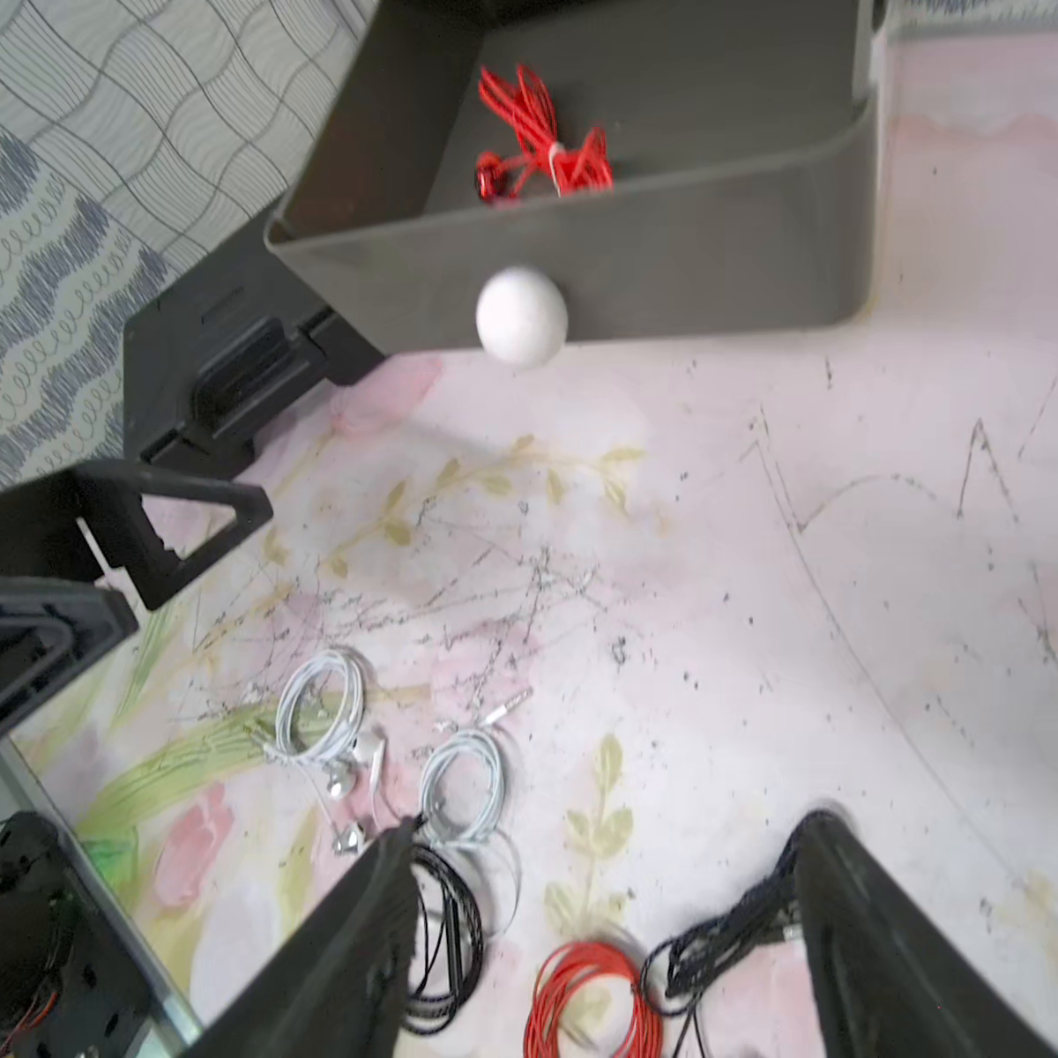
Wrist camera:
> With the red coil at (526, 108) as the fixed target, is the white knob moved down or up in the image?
Up
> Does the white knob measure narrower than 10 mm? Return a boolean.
False
